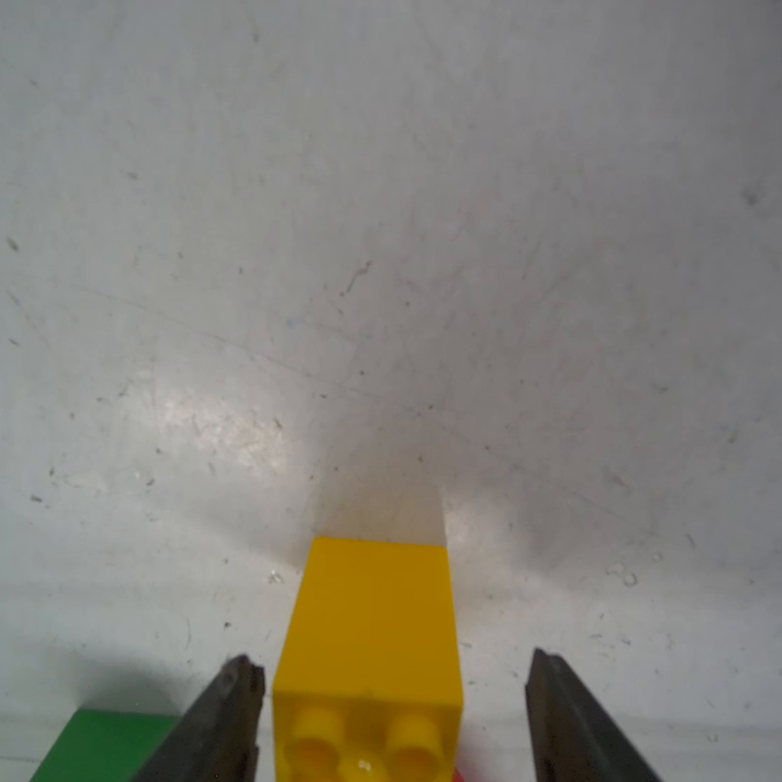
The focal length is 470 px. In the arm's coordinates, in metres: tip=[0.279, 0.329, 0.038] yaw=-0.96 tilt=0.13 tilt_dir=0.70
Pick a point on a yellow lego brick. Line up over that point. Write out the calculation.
Yellow lego brick: pixel (372, 649)
Spot straight below the gripper: (400, 683)
Offset right in the picture ≈ -0.005 m
Offset up in the picture ≈ 0.013 m
Picture right, in the arm's axes = (cos(yaw), sin(yaw)) = (cos(-0.96), sin(-0.96)) = (0.574, -0.819)
Picture up, in the arm's axes = (-sin(yaw), cos(yaw)) = (0.819, 0.574)
Move = offset right × picture right + offset up × picture up = -0.005 × (0.574, -0.819) + 0.013 × (0.819, 0.574) = (0.008, 0.012) m
Target = tip + move = (0.279, 0.329) + (0.008, 0.012) = (0.287, 0.341) m
Distance to move = √(0.008² + 0.012²) = 0.014 m
Already lined up (within 0.02 m)? 0.014 < 0.02, so yes
